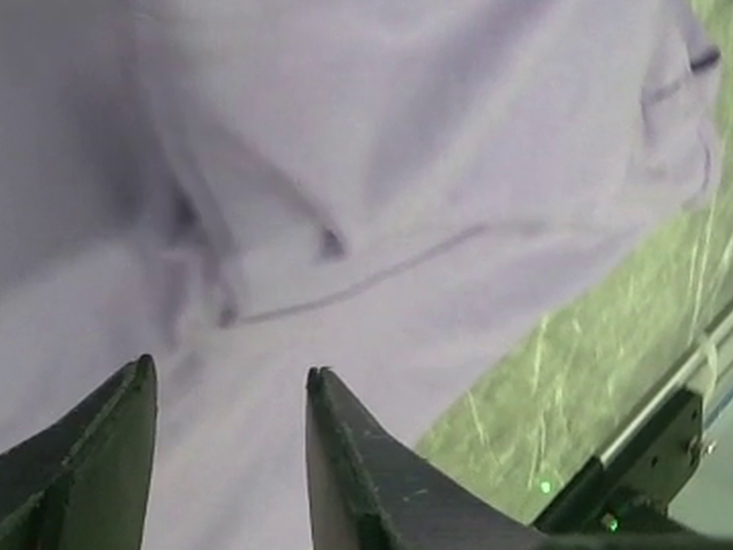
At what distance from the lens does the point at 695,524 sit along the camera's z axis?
55.7 cm

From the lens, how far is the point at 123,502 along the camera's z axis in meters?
0.112

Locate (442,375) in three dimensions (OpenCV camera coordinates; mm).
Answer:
(28, 37, 302)

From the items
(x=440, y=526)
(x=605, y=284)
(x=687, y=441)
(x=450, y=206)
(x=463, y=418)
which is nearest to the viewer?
(x=440, y=526)

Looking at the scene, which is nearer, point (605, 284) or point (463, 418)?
point (463, 418)

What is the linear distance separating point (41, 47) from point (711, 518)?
56.0cm

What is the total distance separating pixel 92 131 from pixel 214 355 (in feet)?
0.244

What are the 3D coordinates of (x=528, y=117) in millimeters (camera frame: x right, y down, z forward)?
(51, -50, 265)

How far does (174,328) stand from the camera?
20.8 cm

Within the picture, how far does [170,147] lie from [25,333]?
2.16 inches

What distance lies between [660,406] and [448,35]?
29.7 cm

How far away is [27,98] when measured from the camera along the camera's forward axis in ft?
0.532

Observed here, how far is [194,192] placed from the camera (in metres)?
0.188

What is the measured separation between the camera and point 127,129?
0.181 metres

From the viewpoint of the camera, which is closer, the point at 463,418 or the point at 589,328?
the point at 463,418

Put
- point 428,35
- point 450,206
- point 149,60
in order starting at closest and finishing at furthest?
point 149,60, point 428,35, point 450,206

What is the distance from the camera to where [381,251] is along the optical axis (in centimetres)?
24.6

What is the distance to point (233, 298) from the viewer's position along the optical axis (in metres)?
0.210

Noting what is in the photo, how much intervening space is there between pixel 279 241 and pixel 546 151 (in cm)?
11.5

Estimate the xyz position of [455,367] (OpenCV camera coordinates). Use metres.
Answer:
(0.032, 0.035, 0.306)

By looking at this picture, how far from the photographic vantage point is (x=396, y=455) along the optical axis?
4.00 inches

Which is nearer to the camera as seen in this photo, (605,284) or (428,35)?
(428,35)

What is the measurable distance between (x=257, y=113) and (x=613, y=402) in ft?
0.946
